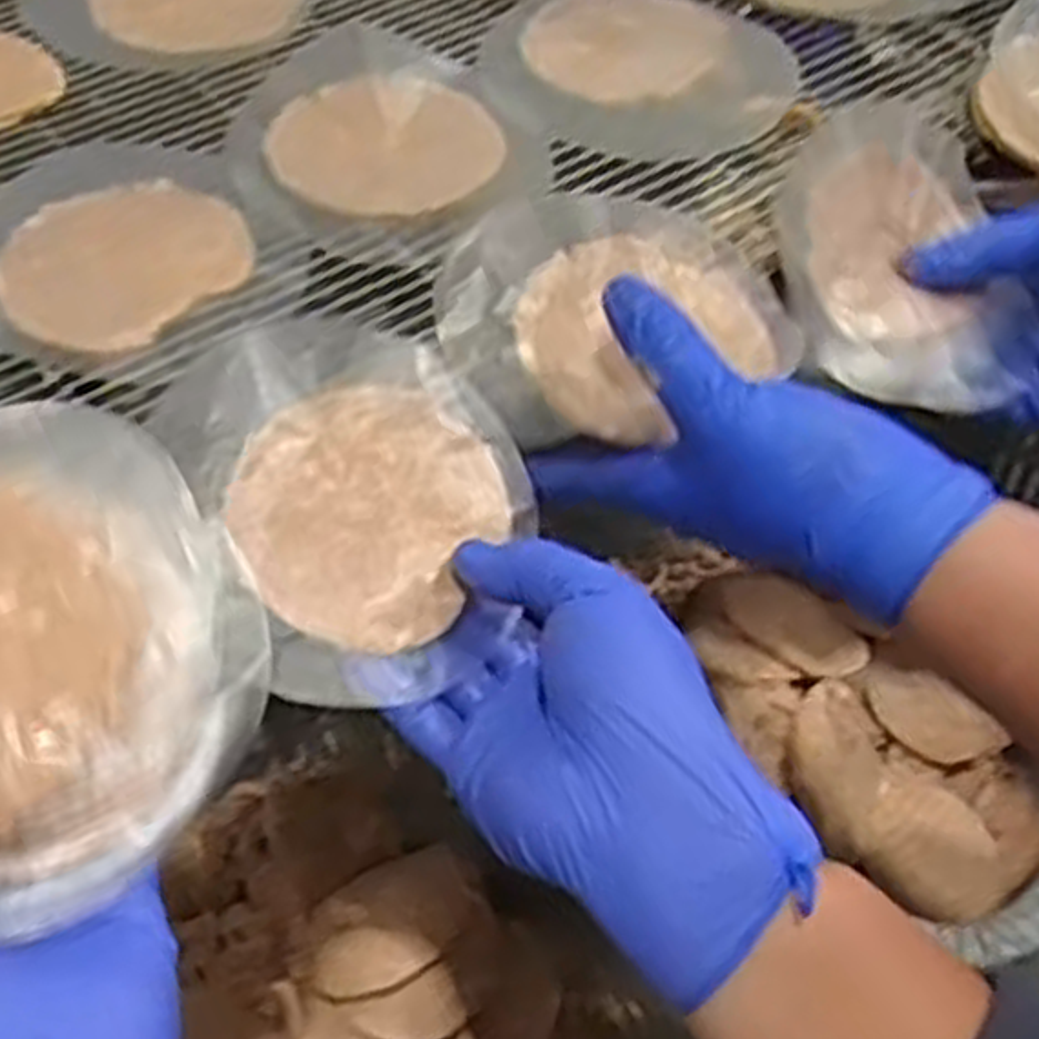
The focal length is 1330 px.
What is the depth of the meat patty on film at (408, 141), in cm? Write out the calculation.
Edge pixels: (225, 151), (550, 153)
Physical size ≈ 12.1 cm
Size in pixels = √((550 - 225)² + (153 - 151)²) = 325 px
Depth = focal length × physical size / size in pixels = 1330 × 12.1 / 325 = 49.5 cm
